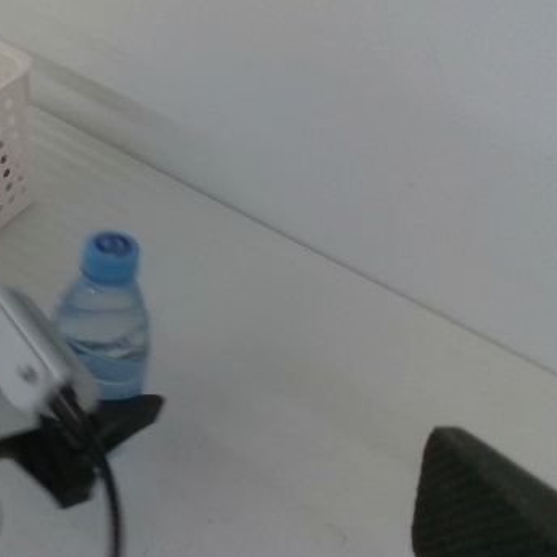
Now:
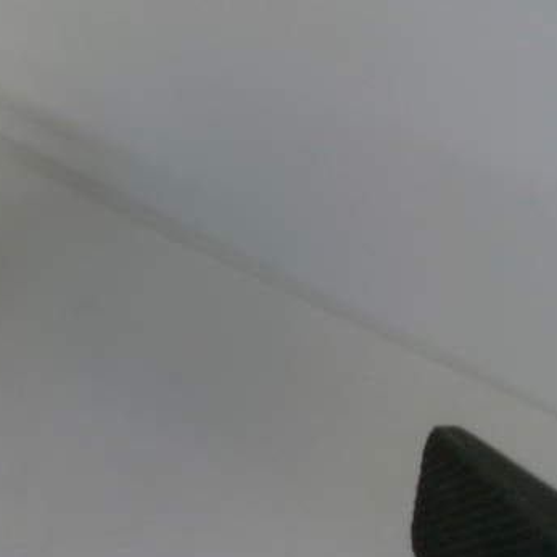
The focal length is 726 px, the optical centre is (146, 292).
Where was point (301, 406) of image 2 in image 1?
[342, 380]
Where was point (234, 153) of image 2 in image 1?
[280, 126]
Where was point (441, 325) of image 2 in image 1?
[485, 302]
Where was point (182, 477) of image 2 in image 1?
[225, 448]
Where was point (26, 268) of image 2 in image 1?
[68, 236]
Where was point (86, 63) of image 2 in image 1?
[130, 31]
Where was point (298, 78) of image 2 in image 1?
[351, 52]
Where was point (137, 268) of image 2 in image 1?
[178, 238]
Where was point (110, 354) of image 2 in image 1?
[152, 325]
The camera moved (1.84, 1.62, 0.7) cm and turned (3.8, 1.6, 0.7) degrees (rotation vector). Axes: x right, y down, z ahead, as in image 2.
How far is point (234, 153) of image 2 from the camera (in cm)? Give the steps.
In image 1: (280, 126)
Lens distortion: small
Corrected for the turn = (280, 126) rotated by (-3.8, -1.6, -0.7) degrees = (256, 175)
Parallax in x = 256 - 234 = 22 px
Pixels from centre = 256 - 146 = 110 px
Depth = (focal length * move right - pixels from centre * move ahead) / parallax = (726 * 1.84 - 110 * 0.7) / 22 = (1335.84 - 77) / 22 = 1258.84 / 22 = 57.2 cm
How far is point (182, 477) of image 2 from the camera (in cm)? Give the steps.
In image 1: (225, 448)
Lens distortion: small
Corrected for the turn = (225, 448) rotated by (-3.8, -1.6, -0.7) degrees = (208, 498)
Parallax in x = 208 - 182 = 26 px
Pixels from centre = 208 - 146 = 62 px
Depth = (focal length * move right - pixels from centre * move ahead) / parallax = (726 * 1.84 - 62 * 0.7) / 26 = (1335.84 - 43.4) / 26 = 1292.44 / 26 = 49.7 cm
